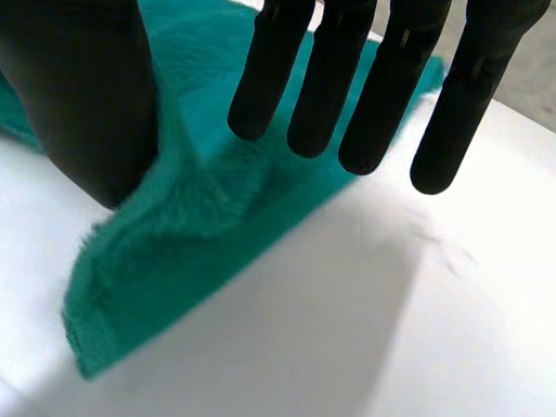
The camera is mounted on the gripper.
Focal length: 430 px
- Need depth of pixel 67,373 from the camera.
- That's 110 millimeters.
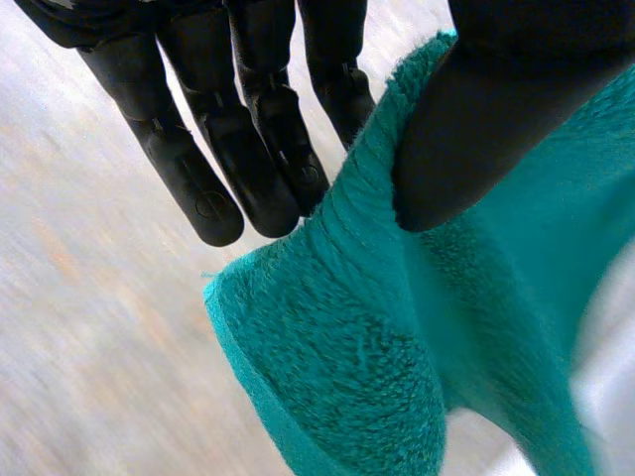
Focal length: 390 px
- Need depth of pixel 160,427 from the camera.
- That's 474 millimeters.
